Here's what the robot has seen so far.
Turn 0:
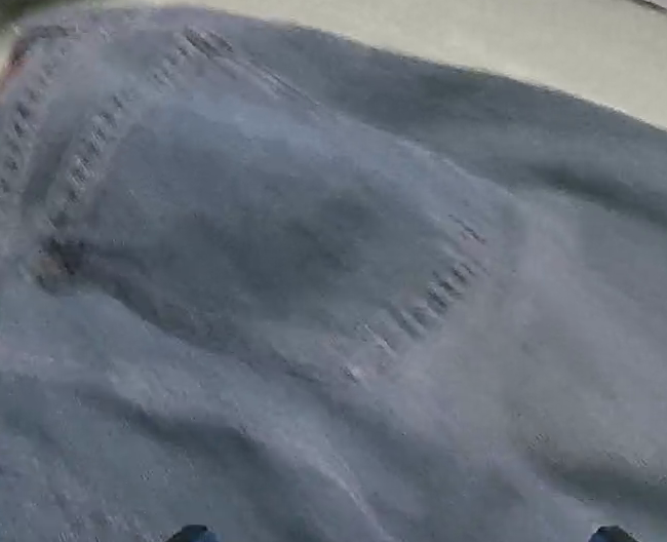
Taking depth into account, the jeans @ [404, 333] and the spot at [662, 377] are 91 millimeters apart.
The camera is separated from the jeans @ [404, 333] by 243 millimeters.
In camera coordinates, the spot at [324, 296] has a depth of 246 millimeters.
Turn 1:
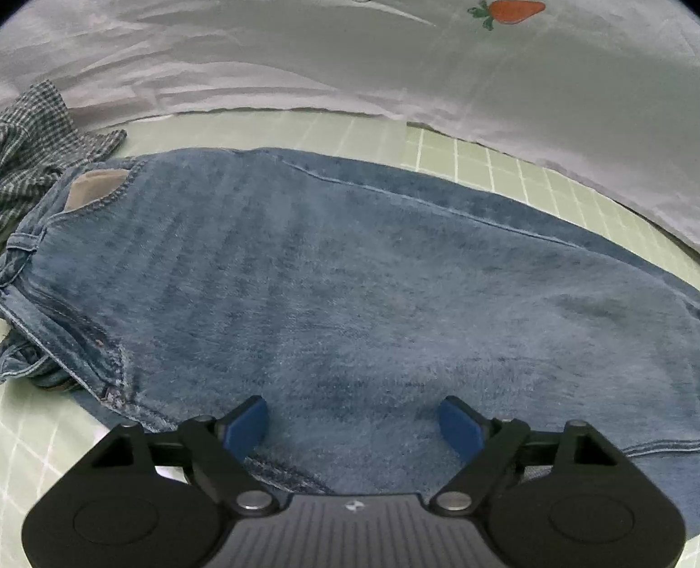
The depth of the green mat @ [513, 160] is 343 millimeters.
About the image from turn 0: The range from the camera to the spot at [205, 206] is 248 millimeters.
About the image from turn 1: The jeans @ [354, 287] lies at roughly 194 millimeters from the camera.
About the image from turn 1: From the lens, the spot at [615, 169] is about 298 millimeters away.
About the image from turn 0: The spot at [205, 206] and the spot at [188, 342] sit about 45 millimeters from each other.
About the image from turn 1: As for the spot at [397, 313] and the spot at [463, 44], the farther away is the spot at [463, 44].
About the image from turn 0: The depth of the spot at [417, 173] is 274 millimeters.
